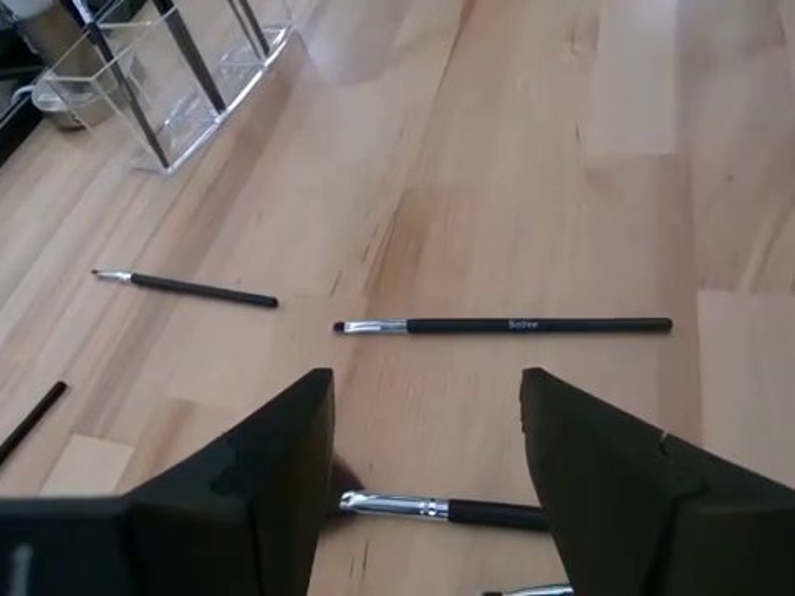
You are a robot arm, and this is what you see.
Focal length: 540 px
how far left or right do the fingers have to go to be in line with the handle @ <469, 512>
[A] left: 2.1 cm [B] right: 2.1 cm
[B] right: 2.1 cm

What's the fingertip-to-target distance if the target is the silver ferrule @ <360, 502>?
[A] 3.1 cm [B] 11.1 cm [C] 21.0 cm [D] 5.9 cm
[B] 11.1 cm

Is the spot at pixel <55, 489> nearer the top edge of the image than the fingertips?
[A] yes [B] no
[B] no

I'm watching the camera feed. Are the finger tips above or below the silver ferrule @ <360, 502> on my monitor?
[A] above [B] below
[A] above

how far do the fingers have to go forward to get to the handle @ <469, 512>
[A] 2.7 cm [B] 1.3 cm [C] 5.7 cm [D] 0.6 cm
[C] 5.7 cm

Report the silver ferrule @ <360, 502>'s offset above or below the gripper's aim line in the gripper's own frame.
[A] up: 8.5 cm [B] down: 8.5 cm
[B] down: 8.5 cm

